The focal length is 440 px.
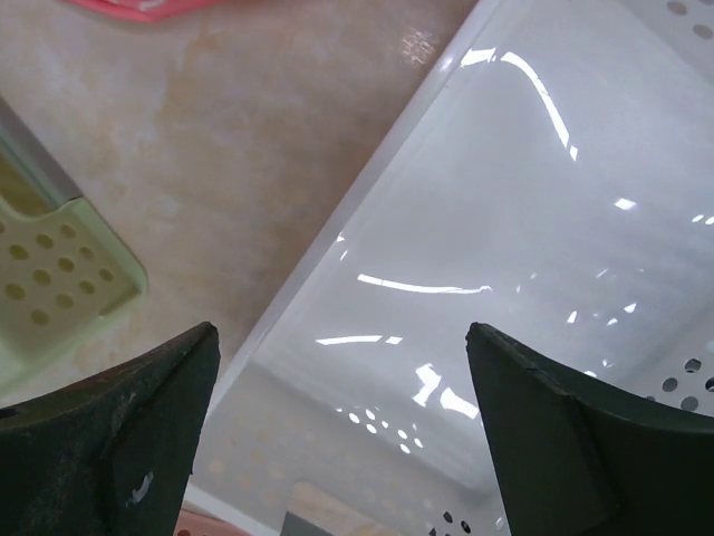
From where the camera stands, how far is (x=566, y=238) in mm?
230

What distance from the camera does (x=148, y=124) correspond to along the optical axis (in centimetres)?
22.0

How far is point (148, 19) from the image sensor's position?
0.593 ft

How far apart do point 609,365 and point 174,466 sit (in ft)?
0.800

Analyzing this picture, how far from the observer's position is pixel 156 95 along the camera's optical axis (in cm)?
21.5

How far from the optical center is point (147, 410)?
3.71 inches

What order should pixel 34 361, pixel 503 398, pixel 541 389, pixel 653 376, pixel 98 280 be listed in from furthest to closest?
pixel 653 376, pixel 98 280, pixel 34 361, pixel 503 398, pixel 541 389

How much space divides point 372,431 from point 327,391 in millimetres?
42

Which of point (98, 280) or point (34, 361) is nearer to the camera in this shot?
point (34, 361)

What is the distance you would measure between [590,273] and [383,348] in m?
0.122

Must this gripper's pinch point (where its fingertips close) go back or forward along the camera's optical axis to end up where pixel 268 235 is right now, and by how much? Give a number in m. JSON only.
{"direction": "forward", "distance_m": 0.089}

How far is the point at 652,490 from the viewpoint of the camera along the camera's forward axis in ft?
0.200

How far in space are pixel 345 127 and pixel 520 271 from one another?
0.121m

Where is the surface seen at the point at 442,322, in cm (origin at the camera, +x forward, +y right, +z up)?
(25.2, 4.9, -2.9)

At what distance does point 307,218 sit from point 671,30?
189mm

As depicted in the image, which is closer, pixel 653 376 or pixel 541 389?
pixel 541 389

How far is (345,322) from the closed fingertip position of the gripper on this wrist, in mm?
106

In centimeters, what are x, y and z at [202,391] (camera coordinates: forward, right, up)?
(12.9, -4.6, -3.6)

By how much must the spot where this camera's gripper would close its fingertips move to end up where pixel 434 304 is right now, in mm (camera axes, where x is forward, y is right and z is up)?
(99, 48, 2)

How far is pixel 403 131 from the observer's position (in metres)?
0.215

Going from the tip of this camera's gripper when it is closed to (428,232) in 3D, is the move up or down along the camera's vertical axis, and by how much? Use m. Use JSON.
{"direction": "up", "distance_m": 0.041}

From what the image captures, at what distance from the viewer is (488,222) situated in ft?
0.751

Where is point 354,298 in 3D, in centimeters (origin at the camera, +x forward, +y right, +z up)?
(24.9, -0.2, -1.5)

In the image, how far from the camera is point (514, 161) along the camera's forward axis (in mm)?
217

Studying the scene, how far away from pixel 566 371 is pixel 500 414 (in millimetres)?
26

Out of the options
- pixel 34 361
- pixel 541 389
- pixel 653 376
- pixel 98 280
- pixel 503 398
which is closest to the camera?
pixel 541 389
